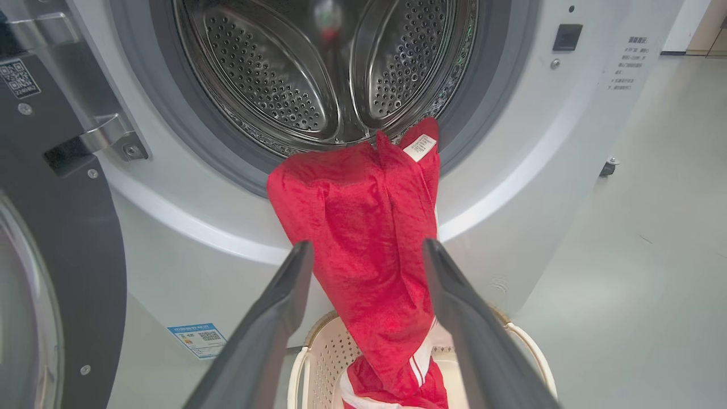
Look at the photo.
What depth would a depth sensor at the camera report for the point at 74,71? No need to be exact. 18 cm.
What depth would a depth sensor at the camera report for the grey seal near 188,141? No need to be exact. 25 cm.
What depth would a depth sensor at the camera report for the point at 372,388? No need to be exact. 38 cm.
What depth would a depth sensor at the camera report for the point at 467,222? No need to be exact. 35 cm.
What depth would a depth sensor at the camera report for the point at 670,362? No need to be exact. 52 cm.
